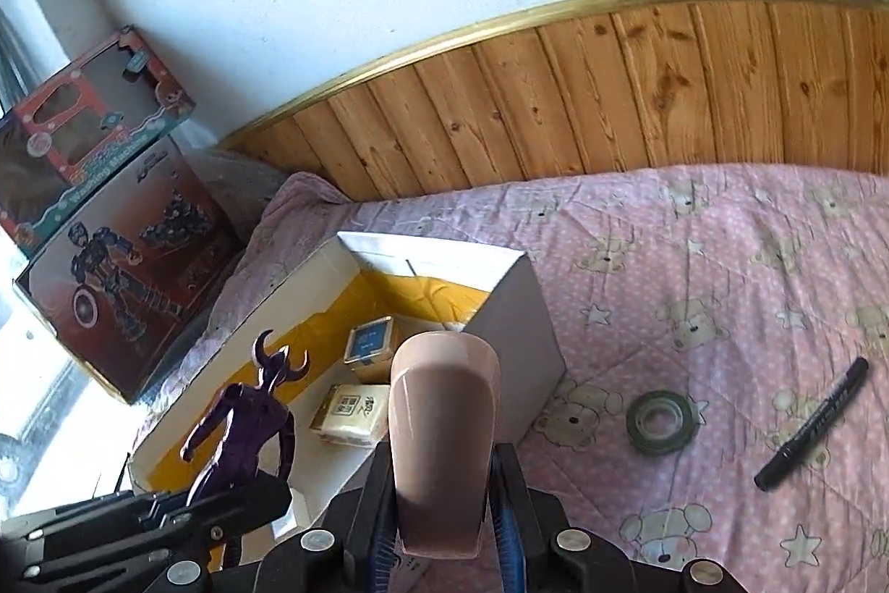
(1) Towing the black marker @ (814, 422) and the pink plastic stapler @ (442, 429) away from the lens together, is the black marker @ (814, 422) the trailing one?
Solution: No.
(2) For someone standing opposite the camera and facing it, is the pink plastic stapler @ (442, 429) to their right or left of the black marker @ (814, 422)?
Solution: Right.
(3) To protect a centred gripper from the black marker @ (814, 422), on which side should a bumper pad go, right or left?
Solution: Right.
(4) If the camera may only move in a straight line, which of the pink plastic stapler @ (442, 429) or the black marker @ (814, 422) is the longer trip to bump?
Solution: The black marker.
